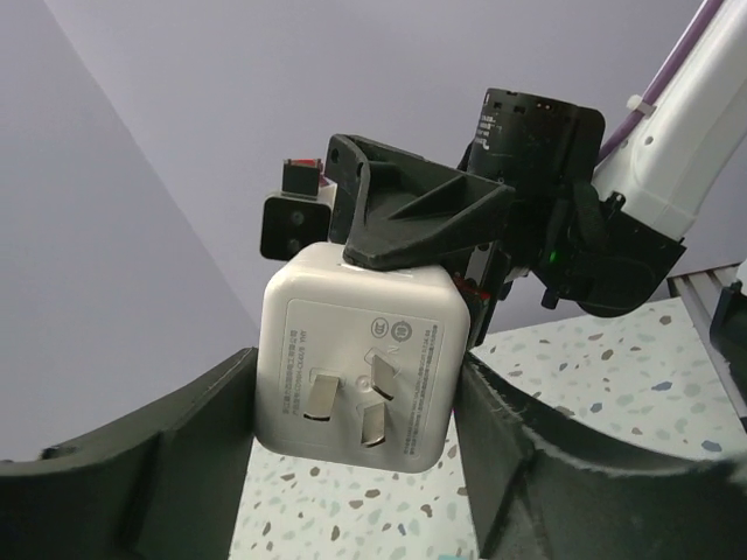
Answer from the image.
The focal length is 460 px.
Query: How far away from the fingertips is the white plug near x=362, y=347?
[A] 2.3 inches [B] 4.9 inches [C] 10.6 inches [D] 1.0 inches
Result: D
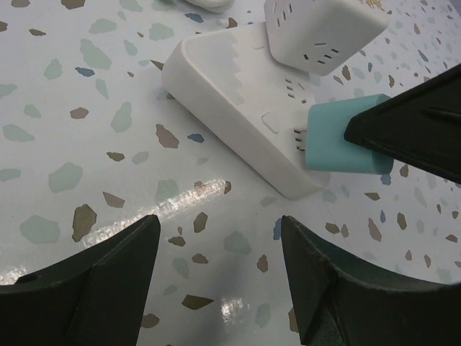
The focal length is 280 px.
Query: How far away from the fingertips is the white power strip near x=250, y=99?
[A] 4.8 inches [B] 7.4 inches [C] 2.0 inches [D] 3.1 inches
Result: D
